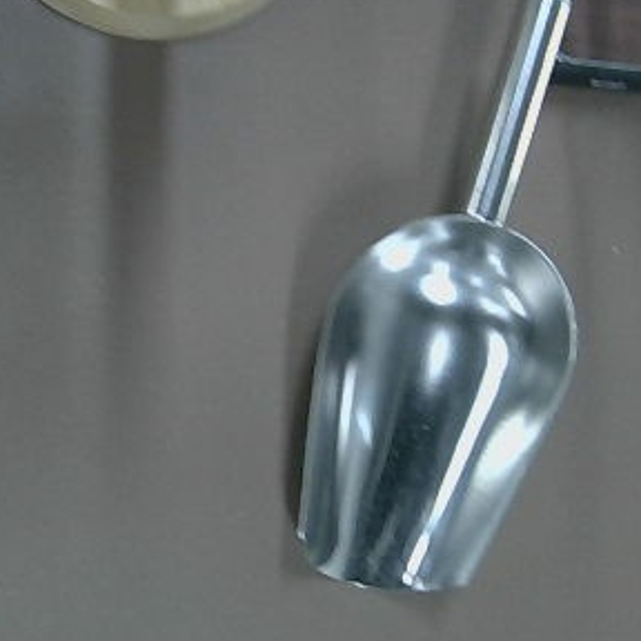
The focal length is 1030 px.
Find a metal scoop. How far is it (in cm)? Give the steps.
Position in the image: (444, 363)
Edge pixels: (371, 248), (572, 348)
Apparent size = √((572 - 371)² + (348 - 248)²) = 225 px
Physical size ≈ 8.8 cm
Distance = focal length × physical size / apparent size = 1030 × 8.8 / 225 = 40.3 cm
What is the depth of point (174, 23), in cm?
41.7
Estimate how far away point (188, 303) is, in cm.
41.0
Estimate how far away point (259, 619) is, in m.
0.399
